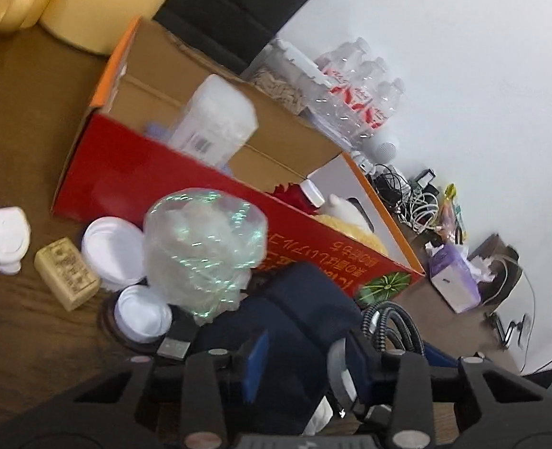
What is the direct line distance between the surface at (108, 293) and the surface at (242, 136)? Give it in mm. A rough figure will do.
129 millimetres.

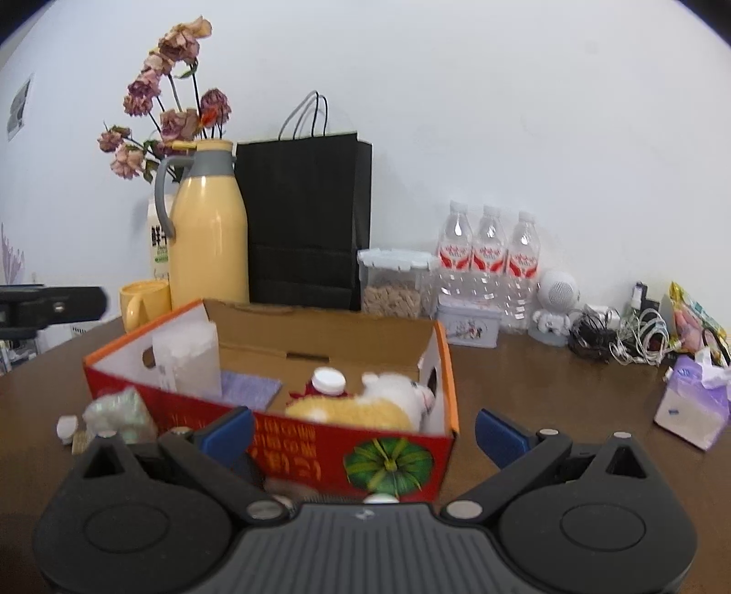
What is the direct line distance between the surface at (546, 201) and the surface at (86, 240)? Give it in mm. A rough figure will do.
1348 millimetres.

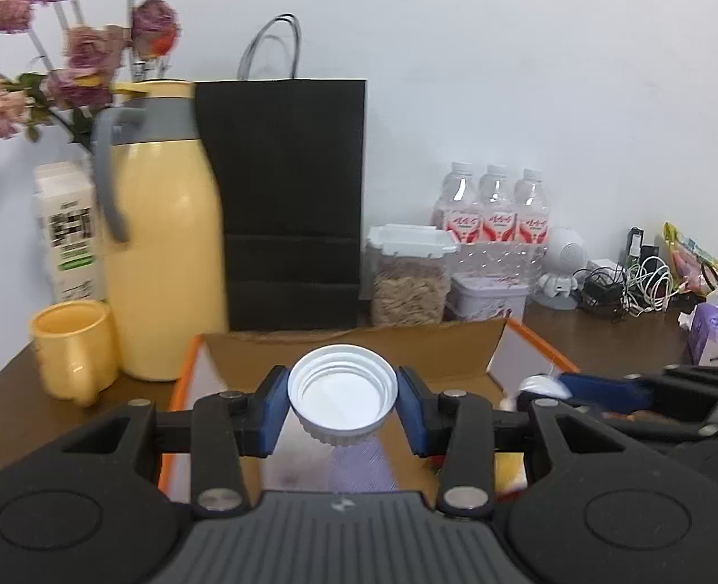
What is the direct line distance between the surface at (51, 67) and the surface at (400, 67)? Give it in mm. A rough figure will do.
585 millimetres.

